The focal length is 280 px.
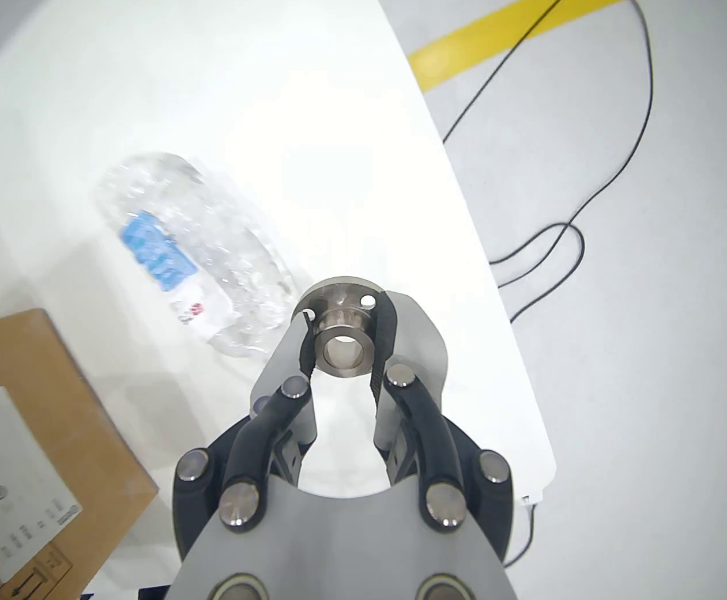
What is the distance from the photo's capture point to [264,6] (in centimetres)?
18.1

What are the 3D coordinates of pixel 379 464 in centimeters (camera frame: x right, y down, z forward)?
(1.4, 16.3, 27.1)

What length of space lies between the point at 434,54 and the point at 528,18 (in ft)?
0.792

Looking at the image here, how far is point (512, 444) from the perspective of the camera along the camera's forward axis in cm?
25.6

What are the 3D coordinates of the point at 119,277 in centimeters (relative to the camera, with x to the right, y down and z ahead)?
(-21.9, -1.9, 23.9)

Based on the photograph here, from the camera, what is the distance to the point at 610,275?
748mm

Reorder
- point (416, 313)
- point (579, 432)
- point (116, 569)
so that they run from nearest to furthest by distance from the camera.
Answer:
1. point (416, 313)
2. point (116, 569)
3. point (579, 432)

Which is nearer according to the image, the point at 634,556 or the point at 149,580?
the point at 149,580

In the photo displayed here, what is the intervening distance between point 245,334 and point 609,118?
971mm

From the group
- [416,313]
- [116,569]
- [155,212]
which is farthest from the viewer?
[116,569]

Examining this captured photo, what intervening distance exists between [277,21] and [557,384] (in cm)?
100.3

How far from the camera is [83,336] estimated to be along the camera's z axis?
25.7 centimetres

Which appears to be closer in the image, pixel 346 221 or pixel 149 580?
pixel 346 221

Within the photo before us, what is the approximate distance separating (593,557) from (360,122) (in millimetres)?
1503

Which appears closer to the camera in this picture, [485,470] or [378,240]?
[485,470]

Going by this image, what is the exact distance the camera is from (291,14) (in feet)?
0.596

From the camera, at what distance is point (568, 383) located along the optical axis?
0.817m

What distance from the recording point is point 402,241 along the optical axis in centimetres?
21.8

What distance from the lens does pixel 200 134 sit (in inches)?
8.05

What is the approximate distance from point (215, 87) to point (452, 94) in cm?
67.7

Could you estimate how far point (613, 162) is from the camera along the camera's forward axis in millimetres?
688

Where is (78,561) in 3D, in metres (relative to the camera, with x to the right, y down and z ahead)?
(-0.236, 0.216, 0.198)

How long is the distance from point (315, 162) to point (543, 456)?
1.071 ft
